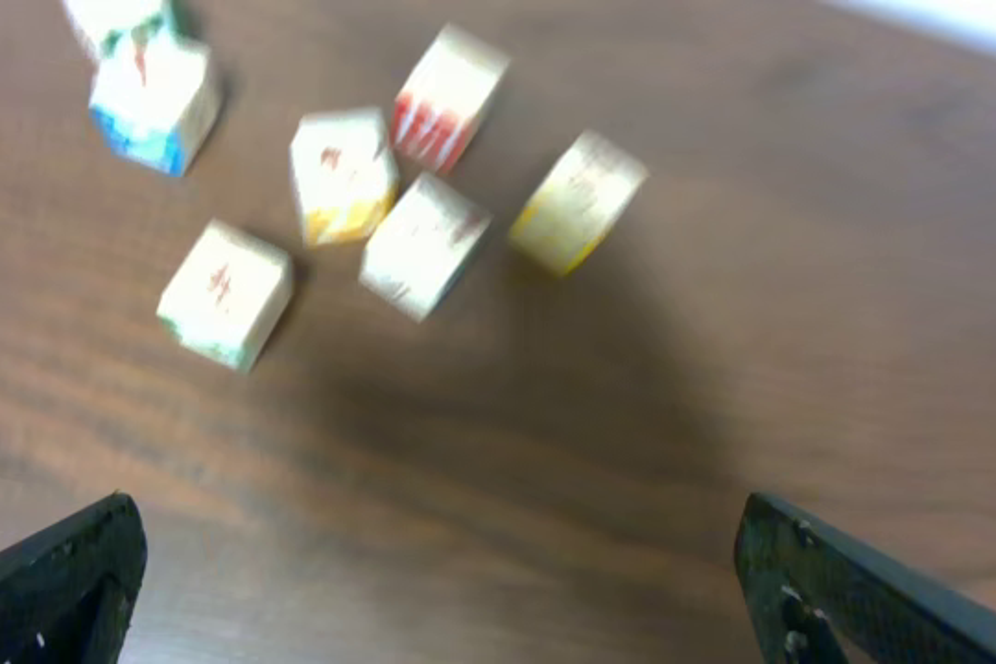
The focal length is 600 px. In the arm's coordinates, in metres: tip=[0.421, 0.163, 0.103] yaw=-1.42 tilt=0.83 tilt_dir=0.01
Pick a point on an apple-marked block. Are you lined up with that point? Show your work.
Apple-marked block: at (425, 240)
Where the gripper would land if lowered vertically: (376, 562)
Error right in the image ≈ 0.010 m
Error up in the image ≈ 0.103 m
Image right, in the arm's axes = (cos(yaw), sin(yaw)) = (cos(-1.42), sin(-1.42)) = (0.150, -0.989)
Image up, in the arm's axes = (-sin(yaw), cos(yaw)) = (0.989, 0.150)
Move = error right × image right + error up × image up = 0.010 × (0.150, -0.989) + 0.103 × (0.989, 0.150) = (0.103, 0.006) m
Goal = tip + move = (0.421, 0.163) + (0.103, 0.006) = (0.524, 0.169) m
Length of the move = √(0.103² + 0.006²) = 0.103 m
Lined up (within 0.02 m)? 0.103 ≥ 0.02, so no
